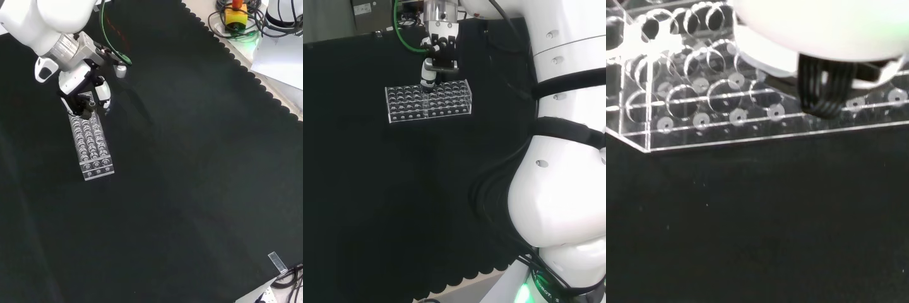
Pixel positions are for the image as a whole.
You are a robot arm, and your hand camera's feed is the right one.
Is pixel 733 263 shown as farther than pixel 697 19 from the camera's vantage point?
No

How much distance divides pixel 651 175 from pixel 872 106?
0.464ft

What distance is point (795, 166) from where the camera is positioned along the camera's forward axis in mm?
230

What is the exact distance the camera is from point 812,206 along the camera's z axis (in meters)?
0.222

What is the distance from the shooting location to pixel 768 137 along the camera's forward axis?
0.778ft

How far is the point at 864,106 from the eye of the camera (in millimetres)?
227

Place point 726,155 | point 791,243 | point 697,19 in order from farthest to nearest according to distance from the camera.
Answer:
point 697,19, point 726,155, point 791,243

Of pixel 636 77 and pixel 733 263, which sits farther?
pixel 636 77

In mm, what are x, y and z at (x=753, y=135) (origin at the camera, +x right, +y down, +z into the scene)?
(-3, -10, 239)

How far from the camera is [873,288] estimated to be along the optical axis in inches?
8.06

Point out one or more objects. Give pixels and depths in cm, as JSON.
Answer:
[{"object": "rack", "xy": [684, 94], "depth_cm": 25.1}]

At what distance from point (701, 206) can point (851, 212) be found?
88 millimetres

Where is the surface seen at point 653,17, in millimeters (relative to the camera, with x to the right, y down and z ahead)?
(-73, -93, 271)

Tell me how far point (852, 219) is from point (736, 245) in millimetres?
68

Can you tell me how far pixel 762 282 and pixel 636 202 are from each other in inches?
3.62

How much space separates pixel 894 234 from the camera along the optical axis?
210 mm

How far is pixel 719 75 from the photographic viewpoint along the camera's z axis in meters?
0.250

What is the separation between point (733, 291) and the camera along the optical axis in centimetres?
21.7
